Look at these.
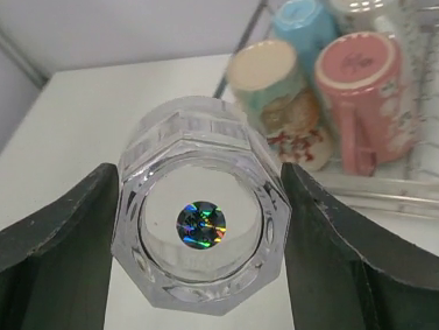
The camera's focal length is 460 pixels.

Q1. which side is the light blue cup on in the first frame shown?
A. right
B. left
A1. A

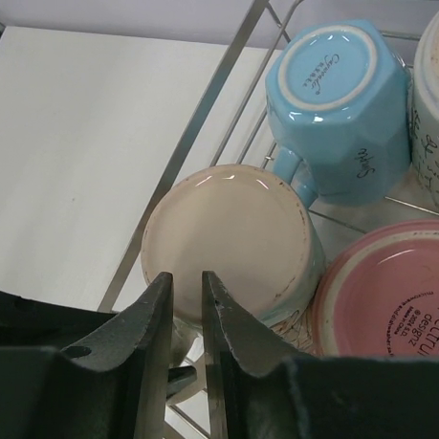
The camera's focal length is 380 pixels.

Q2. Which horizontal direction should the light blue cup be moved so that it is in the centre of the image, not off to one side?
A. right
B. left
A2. B

